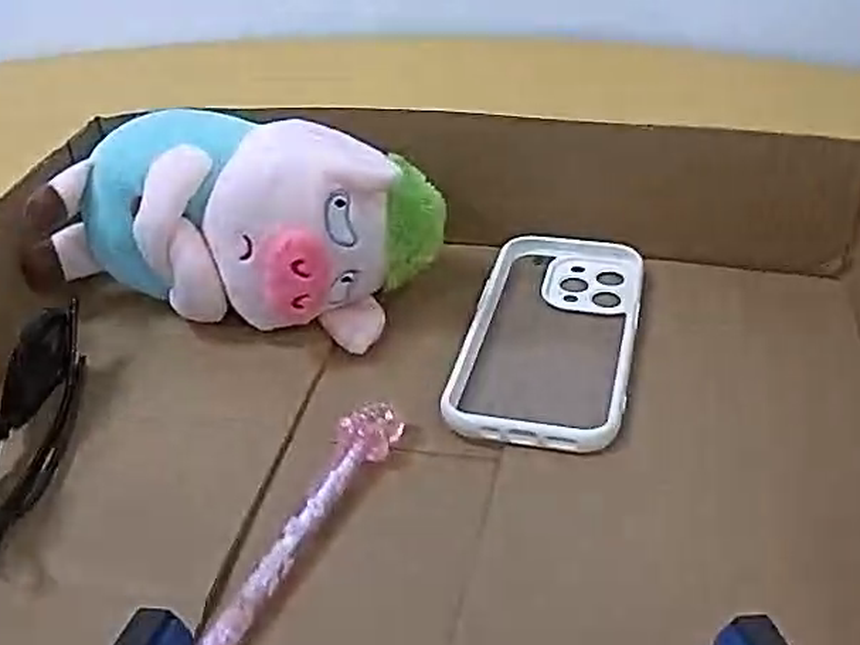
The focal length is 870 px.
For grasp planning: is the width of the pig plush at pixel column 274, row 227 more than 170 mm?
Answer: no
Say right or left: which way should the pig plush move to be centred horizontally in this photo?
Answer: right
